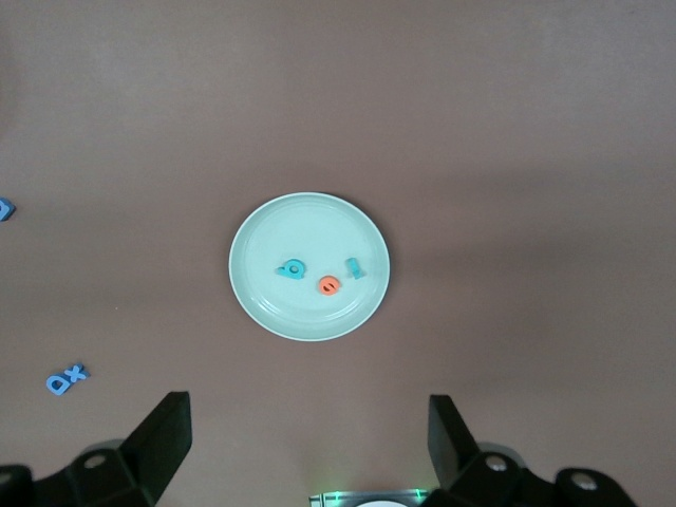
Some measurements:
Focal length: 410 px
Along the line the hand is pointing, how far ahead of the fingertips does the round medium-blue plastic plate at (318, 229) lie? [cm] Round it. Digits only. 35
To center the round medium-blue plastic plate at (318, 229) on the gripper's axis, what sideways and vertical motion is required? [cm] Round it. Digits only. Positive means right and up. -1, 5
